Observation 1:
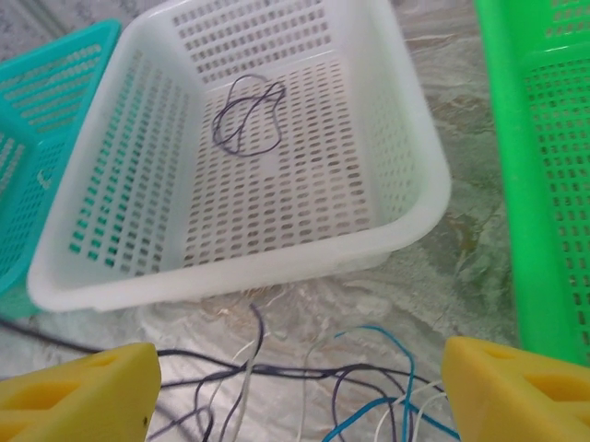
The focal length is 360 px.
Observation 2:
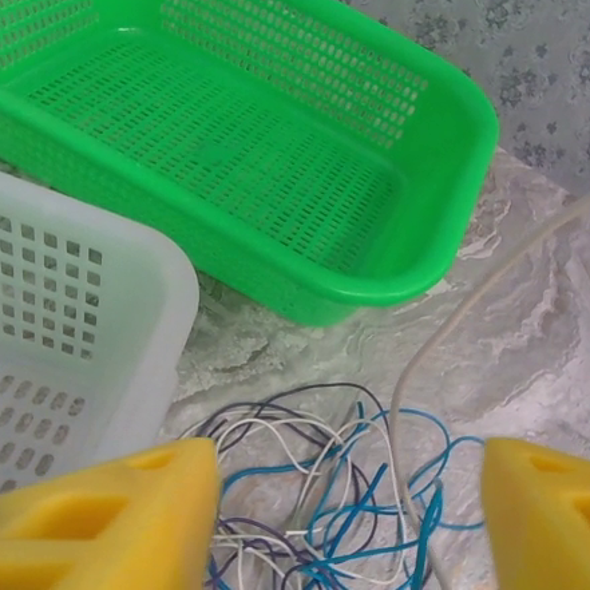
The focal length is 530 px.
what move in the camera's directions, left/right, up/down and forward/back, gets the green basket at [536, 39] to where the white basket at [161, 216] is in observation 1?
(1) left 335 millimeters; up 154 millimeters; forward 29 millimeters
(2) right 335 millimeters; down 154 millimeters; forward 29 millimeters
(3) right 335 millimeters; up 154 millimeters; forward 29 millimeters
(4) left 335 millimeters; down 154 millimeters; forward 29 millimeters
4
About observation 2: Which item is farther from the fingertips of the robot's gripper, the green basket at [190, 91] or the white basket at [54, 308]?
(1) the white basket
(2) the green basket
2
